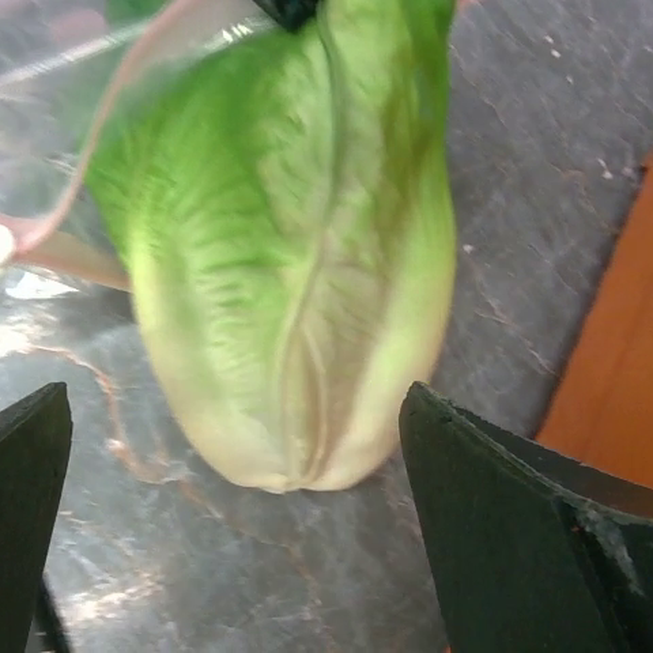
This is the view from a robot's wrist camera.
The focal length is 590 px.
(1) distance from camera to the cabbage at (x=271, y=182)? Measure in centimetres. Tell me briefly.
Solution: The cabbage sits 14.4 cm from the camera.
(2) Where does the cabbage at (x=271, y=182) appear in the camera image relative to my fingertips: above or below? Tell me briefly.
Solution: The cabbage at (x=271, y=182) appears above the fingertips in the camera image.
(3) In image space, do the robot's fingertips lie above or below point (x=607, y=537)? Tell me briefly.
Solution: In the picture, the robot's fingertips are above point (x=607, y=537).
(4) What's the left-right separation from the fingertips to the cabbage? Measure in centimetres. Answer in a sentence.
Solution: Taken left-right from the claw, the cabbage is located 0.9 cm right.
